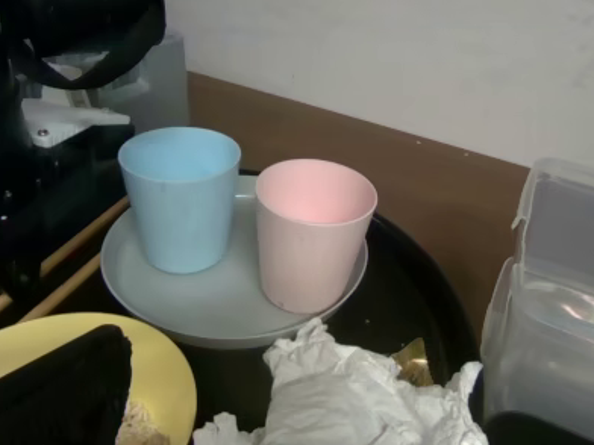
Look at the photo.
What distance is the blue cup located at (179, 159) from the camera at? Use millimeters. Tell me briefly.
It's roughly 353 mm from the lens.
What's the remaining forward stroke to the plate located at (209, 308)? Use millimeters. Tell me briefly.
187 mm in the pointing direction.
If you want to line up with the blue cup, is it a left or a right move? Tell me briefly.
The blue cup? left.
teleop check: sideways distance from claw to the plate located at (209, 308)? Use millimeters. Tell me briefly.
Best guess: 103 mm to the left.
